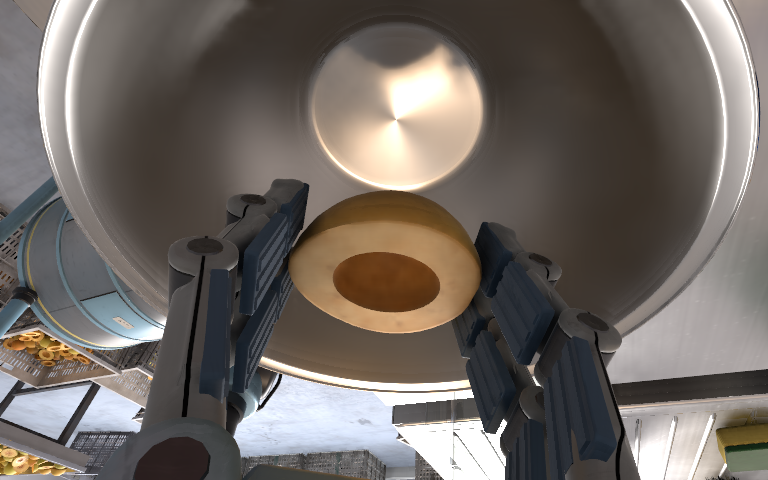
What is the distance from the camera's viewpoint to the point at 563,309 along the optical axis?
0.354 ft

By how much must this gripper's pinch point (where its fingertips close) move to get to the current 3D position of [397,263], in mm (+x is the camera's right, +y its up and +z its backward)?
(5, 4, -13)

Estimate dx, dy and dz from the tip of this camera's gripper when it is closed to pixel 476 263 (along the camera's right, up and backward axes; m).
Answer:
(0.032, 0.005, 0.013)

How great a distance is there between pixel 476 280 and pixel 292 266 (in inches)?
2.63

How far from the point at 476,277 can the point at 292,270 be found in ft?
0.219

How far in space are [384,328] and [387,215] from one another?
6.3 centimetres

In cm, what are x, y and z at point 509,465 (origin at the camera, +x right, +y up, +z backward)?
(3.4, -6.1, -10.7)

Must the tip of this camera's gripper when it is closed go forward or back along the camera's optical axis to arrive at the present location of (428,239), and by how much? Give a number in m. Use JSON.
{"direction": "back", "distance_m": 0.020}

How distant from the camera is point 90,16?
112 mm

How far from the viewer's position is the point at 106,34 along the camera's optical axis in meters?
0.125

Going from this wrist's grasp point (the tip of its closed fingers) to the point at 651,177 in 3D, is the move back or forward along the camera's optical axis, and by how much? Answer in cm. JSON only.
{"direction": "forward", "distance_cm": 2.2}

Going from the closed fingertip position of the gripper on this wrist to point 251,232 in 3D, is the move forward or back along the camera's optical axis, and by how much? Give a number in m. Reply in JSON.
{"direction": "back", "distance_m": 0.042}

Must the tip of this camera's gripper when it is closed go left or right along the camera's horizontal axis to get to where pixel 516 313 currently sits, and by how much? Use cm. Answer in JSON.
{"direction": "right", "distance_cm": 3.8}

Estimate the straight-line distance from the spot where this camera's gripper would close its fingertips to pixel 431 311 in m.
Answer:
0.026

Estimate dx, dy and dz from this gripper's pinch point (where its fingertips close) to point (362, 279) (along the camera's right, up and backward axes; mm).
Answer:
(-9, -3, -13)

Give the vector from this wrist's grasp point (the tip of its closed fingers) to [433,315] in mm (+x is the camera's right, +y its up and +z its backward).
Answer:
(20, -17, -11)

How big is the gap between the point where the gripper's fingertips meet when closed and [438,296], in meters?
0.022

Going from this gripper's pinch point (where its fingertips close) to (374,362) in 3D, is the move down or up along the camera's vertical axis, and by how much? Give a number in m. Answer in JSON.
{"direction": "down", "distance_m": 0.069}

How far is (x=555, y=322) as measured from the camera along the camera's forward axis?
11.0cm

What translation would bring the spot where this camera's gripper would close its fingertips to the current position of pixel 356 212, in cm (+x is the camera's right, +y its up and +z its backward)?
(-0.9, 2.2, 2.0)
